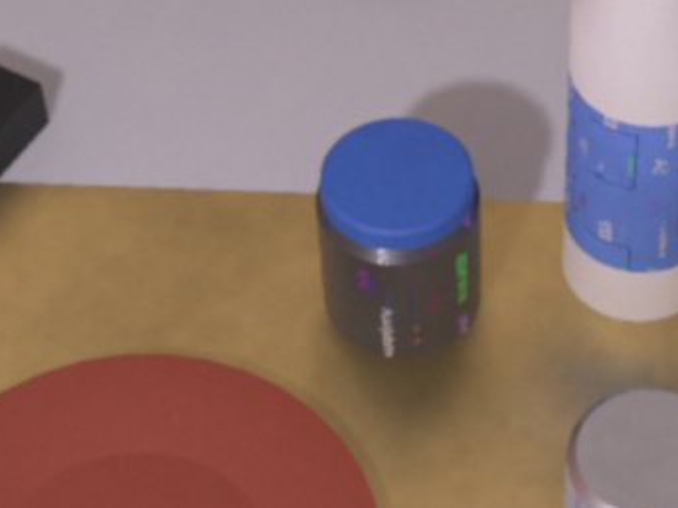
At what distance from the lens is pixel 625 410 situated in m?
1.055

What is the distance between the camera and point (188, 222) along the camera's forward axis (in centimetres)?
127.5

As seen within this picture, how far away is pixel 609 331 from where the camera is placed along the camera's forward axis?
3.994 ft

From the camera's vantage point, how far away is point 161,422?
118.6 centimetres

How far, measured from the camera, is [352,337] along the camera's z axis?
1209mm

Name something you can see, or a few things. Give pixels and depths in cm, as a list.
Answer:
- jar [400,236]: 113.6 cm
- can [637,507]: 102.5 cm
- bottle [645,93]: 108.5 cm
